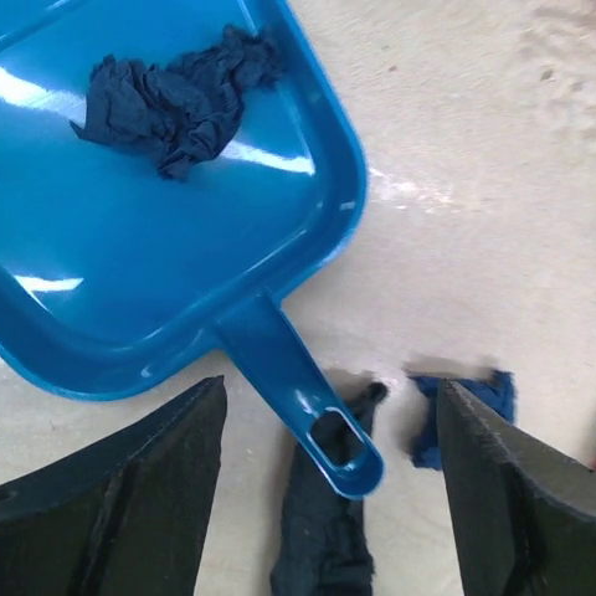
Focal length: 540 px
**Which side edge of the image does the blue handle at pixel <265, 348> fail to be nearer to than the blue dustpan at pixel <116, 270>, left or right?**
left

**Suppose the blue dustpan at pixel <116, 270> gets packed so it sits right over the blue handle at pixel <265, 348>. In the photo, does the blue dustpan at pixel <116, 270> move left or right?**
right

